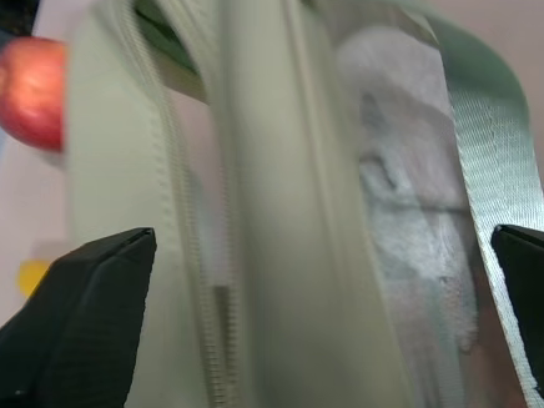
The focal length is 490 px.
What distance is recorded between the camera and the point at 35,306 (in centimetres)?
6.7

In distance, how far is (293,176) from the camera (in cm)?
10.6

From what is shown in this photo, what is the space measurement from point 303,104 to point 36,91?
320 mm

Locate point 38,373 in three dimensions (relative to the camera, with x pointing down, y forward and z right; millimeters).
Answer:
(20, 59, -28)

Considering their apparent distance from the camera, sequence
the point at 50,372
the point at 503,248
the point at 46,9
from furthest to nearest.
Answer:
the point at 46,9, the point at 503,248, the point at 50,372

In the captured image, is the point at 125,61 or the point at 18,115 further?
the point at 18,115

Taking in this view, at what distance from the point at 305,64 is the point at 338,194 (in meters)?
0.030

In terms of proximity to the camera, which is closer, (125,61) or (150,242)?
(150,242)

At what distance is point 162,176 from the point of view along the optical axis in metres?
0.128

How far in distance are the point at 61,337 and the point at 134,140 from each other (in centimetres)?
7.8

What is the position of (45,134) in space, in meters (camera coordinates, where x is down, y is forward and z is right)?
(-0.054, 0.378, -0.174)

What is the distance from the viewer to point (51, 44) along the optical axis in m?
0.367

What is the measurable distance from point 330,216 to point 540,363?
0.159ft

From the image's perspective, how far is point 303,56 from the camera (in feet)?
0.363

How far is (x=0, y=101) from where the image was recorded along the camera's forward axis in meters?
0.376

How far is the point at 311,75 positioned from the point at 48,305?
7.2 centimetres

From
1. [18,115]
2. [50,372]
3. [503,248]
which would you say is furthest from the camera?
[18,115]

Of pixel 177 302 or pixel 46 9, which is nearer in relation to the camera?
pixel 177 302

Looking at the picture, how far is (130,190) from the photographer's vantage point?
129 millimetres

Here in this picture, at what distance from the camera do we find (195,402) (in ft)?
0.351

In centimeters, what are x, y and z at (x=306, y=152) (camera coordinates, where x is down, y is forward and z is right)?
(-1.1, 10.7, 0.7)

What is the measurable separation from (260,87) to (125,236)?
4.4 cm

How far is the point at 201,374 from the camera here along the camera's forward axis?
108 mm
